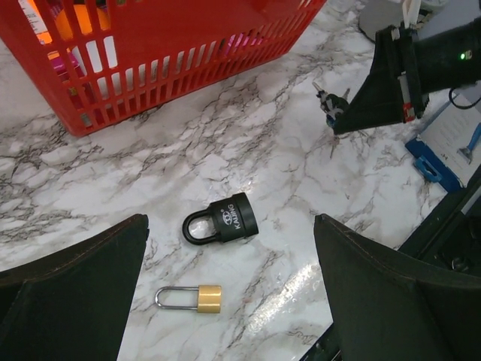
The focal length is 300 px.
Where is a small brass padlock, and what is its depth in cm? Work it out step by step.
Location: (209, 293)
Edges: (155, 296), (220, 299)
Size in the image = sqrt((220 - 155)**2 + (299 - 296)**2) = 65 px
Physical size ~ 7.3 cm
Distance from the camera = focal length * physical size / size in the image = 300 * 7.3 / 65 = 33.7 cm
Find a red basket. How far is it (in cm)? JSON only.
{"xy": [177, 47], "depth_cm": 31.3}
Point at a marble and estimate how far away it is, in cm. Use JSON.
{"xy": [251, 133], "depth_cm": 44.5}
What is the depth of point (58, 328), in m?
0.08
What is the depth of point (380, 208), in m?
0.46
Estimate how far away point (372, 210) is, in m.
0.46
